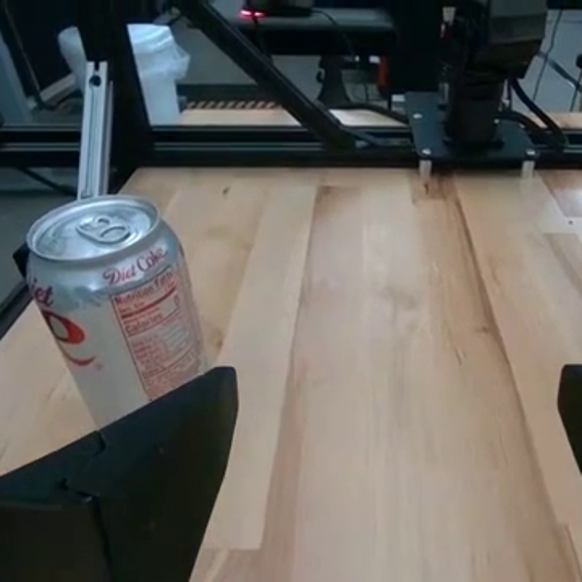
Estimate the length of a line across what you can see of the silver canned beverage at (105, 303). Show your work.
Real span ≈ 6.1 cm
Edges: (53, 330), (184, 264)
Apparent span = √((184 − 53)² + (330 − 264)²) = 147 px
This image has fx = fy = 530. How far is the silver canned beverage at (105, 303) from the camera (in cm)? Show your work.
Depth = focal length × real span ÷ apparent span = 530 × 6.1 ÷ 147 = 22.0 cm
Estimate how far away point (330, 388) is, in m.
0.313
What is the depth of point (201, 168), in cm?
55.5
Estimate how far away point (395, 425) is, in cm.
29.2
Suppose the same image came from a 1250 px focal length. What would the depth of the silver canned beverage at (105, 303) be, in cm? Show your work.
Depth = focal length × real span ÷ apparent span = 1250 × 6.1 ÷ 147 = 51.9 cm
